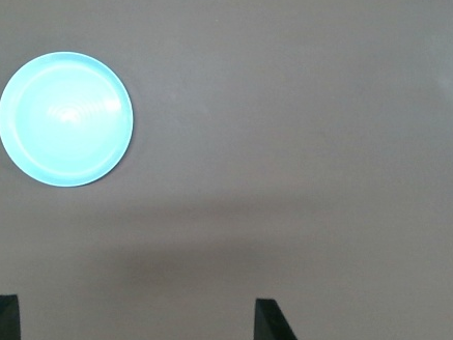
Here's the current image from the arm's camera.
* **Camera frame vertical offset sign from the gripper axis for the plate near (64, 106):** up
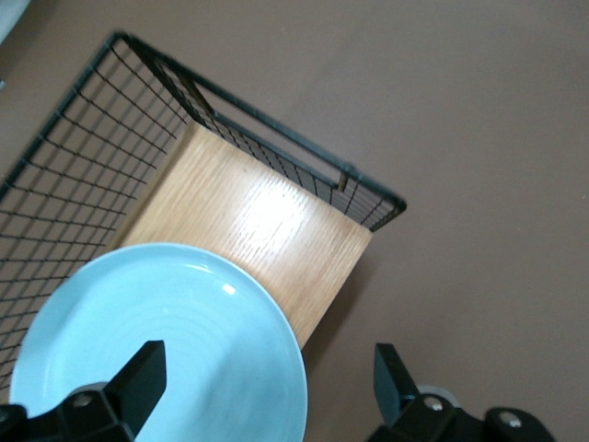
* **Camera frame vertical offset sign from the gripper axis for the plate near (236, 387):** down
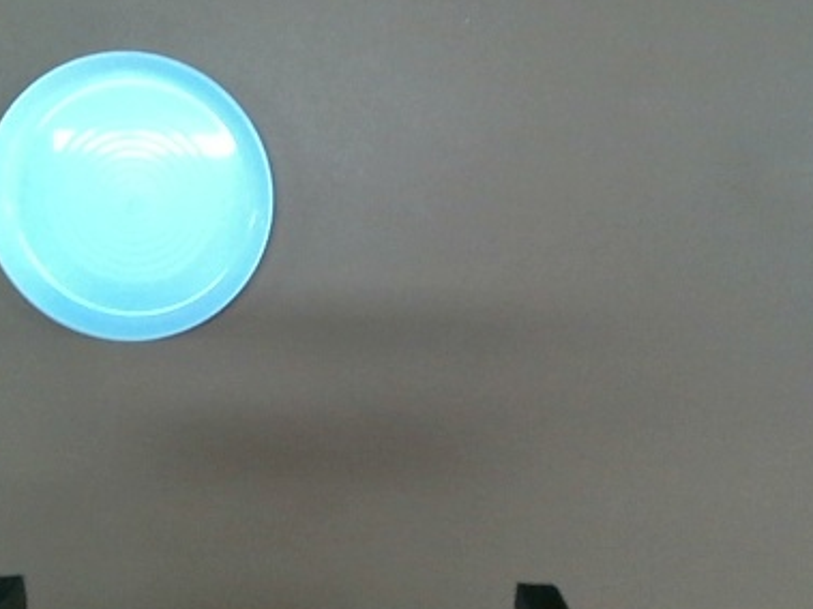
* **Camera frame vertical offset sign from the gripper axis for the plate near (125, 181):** up
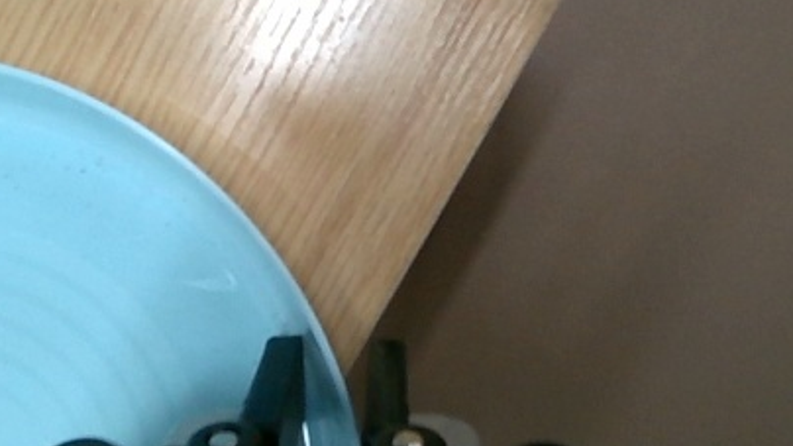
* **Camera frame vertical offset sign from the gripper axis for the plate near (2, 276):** up
